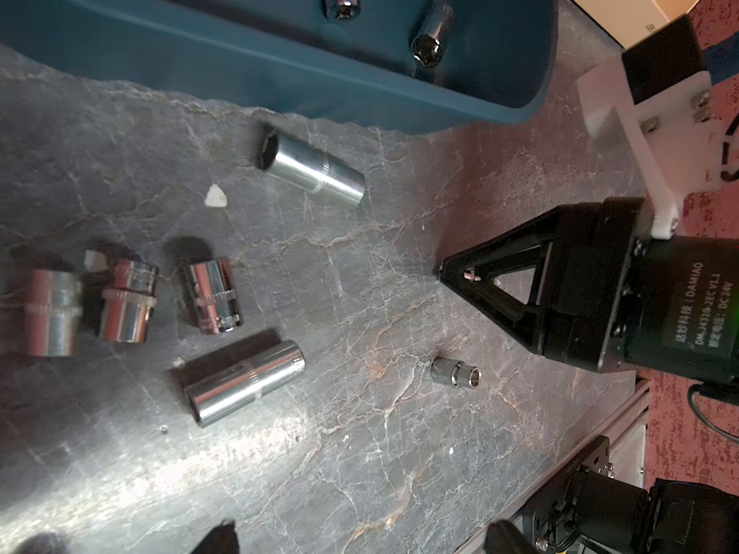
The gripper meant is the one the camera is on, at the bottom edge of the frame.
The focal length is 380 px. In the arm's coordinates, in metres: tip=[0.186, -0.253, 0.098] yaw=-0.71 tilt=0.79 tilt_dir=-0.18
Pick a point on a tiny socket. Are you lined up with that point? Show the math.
Tiny socket: at (456, 373)
Spot straight below the gripper: (225, 437)
Offset right in the picture ≈ 0.138 m
Offset up in the picture ≈ 0.009 m
Picture right, in the arm's axes = (cos(yaw), sin(yaw)) = (cos(-0.71), sin(-0.71)) = (0.758, -0.652)
Picture up, in the arm's axes = (-sin(yaw), cos(yaw)) = (0.652, 0.758)
Move = offset right × picture right + offset up × picture up = 0.138 × (0.758, -0.652) + 0.009 × (0.652, 0.758) = (0.110, -0.083) m
Goal = tip + move = (0.186, -0.253) + (0.110, -0.083) = (0.296, -0.336) m
Distance to move = √(0.110² + (-0.083)²) = 0.138 m
Lined up (within 0.02 m)? 0.138 ≥ 0.02, so no
